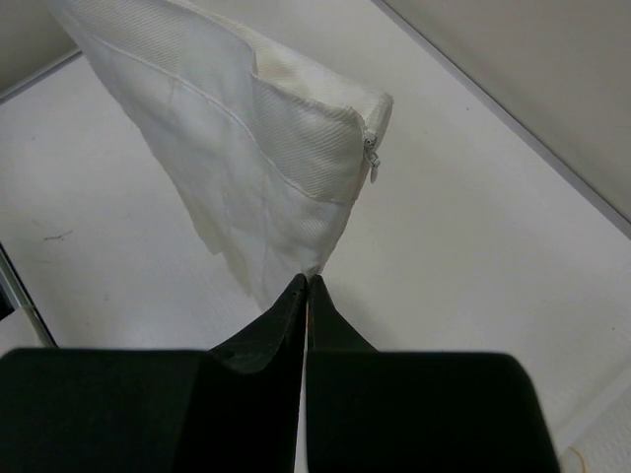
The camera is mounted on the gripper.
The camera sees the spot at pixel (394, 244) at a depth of 53.5 cm.
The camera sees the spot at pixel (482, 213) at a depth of 54.5 cm.
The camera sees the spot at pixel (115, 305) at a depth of 52.2 cm.
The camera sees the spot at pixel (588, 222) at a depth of 53.7 cm.
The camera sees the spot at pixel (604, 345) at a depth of 48.8 cm.
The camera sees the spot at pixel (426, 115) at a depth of 59.4 cm.
